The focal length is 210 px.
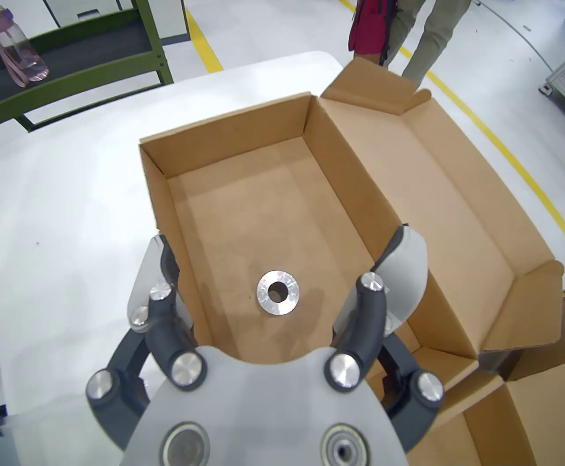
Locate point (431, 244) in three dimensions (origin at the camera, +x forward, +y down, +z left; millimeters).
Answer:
(197, 19, -152)

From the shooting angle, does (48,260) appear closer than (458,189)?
Yes

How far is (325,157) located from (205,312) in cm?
23.5

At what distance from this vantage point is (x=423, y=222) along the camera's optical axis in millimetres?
210

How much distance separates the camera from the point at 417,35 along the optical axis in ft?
5.302

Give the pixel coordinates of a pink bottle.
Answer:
(20,54)

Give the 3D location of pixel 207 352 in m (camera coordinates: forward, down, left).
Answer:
(0.061, 0.038, 0.019)

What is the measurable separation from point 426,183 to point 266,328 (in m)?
0.263

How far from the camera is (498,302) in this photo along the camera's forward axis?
7.85 inches

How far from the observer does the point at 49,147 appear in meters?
0.301

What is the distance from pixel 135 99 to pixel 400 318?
446 millimetres

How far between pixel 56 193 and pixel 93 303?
168mm

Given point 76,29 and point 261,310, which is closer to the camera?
point 261,310

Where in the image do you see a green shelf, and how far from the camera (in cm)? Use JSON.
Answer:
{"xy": [88, 53], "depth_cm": 65.3}

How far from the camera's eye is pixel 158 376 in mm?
204

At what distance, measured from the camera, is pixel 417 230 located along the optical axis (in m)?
0.199

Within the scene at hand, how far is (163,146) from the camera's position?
0.237 m

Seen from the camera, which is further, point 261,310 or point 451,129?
point 451,129

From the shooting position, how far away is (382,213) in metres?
0.215
